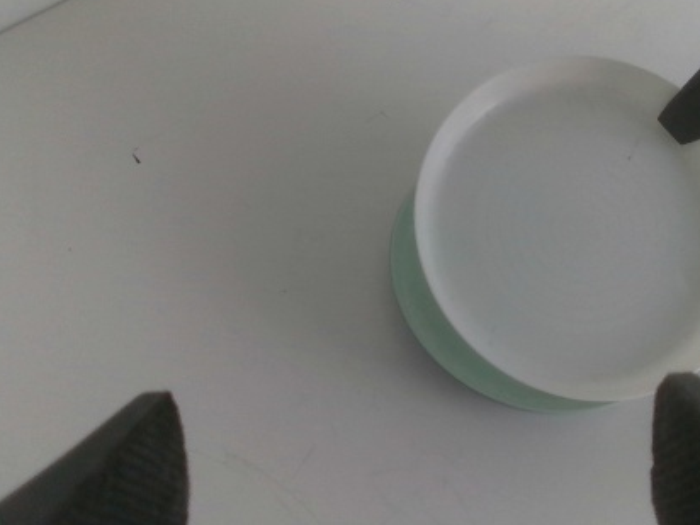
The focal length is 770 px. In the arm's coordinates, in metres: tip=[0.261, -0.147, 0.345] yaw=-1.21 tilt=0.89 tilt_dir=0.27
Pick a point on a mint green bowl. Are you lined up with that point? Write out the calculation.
Mint green bowl: pixel (442, 340)
Where the gripper would land, going straight down: below the image
Gap right in the image ≈ 0.045 m
Gap up in the image ≈ 0.133 m
Image right, in the arm's axes = (cos(yaw), sin(yaw)) = (cos(-1.21), sin(-1.21)) = (0.353, -0.936)
Image up, in the arm's axes = (-sin(yaw), cos(yaw)) = (0.936, 0.353)
Move = gap right × image right + gap up × image up = 0.045 × (0.353, -0.936) + 0.133 × (0.936, 0.353) = (0.140, 0.005) m
Target = tip + move = (0.261, -0.147) + (0.140, 0.005) = (0.401, -0.142) m
Distance to move = √(0.140² + 0.005²) = 0.140 m
Lined up (within 0.02 m)? 0.140 ≥ 0.02, so no
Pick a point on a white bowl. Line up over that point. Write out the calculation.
White bowl: pixel (578, 237)
Where the gripper would land, going straight down: below the image
Gap right in the image ≈ 0.116 m
Gap up in the image ≈ 0.176 m
Image right, in the arm's axes = (cos(yaw), sin(yaw)) = (cos(-1.21), sin(-1.21)) = (0.353, -0.936)
Image up, in the arm's axes = (-sin(yaw), cos(yaw)) = (0.936, 0.353)
Move = gap right × image right + gap up × image up = 0.116 × (0.353, -0.936) + 0.176 × (0.936, 0.353) = (0.206, -0.046) m
Target = tip + move = (0.261, -0.147) + (0.206, -0.046) = (0.467, -0.193) m
Distance to move = √(0.206² + (-0.046)²) = 0.211 m
Lined up already (within 0.02 m)? 0.211 ≥ 0.02, so no
